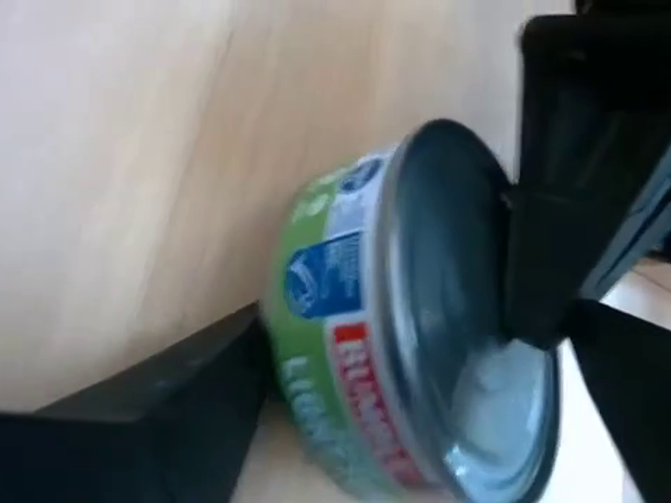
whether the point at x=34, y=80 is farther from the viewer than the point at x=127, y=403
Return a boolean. True
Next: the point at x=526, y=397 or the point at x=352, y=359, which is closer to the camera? The point at x=352, y=359.
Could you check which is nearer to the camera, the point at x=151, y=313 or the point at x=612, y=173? The point at x=151, y=313.
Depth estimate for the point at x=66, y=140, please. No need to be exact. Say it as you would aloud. Nine centimetres.
